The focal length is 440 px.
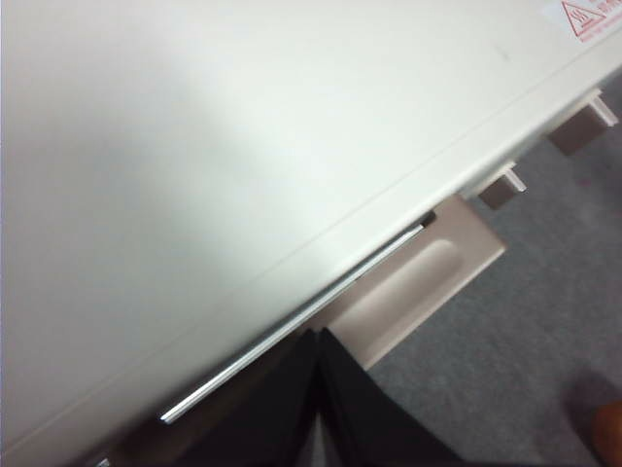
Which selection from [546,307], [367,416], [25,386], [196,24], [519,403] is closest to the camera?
[367,416]

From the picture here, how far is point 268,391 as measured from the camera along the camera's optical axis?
0.088 meters

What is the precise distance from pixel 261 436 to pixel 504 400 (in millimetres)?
315

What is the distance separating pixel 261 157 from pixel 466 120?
0.061 meters

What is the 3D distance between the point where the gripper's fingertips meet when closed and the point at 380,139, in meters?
0.059

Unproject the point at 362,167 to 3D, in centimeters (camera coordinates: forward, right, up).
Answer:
(12.2, 1.2, 1.8)

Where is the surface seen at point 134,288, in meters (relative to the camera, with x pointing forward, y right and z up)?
(0.106, -0.044, -0.013)

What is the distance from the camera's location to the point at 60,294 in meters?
0.104

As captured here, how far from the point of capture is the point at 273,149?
0.120m

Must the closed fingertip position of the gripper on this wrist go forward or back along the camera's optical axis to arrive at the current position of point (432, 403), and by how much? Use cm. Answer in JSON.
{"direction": "forward", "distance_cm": 20.2}

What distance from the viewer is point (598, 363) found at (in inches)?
14.20

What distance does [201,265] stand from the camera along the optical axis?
4.32 inches

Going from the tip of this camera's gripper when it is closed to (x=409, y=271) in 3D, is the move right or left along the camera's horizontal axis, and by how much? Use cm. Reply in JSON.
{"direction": "right", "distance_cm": 2.8}

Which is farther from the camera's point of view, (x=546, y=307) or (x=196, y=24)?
(x=546, y=307)

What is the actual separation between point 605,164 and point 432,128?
1.318 feet

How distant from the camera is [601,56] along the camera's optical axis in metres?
0.143

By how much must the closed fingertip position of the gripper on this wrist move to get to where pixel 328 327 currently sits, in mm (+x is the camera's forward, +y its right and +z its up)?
(7, 2, 2)

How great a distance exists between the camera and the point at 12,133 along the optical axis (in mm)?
112

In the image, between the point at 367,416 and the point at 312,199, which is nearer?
the point at 367,416

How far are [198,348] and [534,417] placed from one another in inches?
12.54

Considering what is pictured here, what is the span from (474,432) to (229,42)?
312 mm

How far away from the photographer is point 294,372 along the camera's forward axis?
0.096 m

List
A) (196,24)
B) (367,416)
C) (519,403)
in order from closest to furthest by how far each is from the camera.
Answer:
(367,416) → (196,24) → (519,403)

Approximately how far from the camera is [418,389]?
32.7cm

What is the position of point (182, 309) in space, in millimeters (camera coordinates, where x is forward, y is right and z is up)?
(106, -33, -18)

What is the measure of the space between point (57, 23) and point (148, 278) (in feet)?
0.250
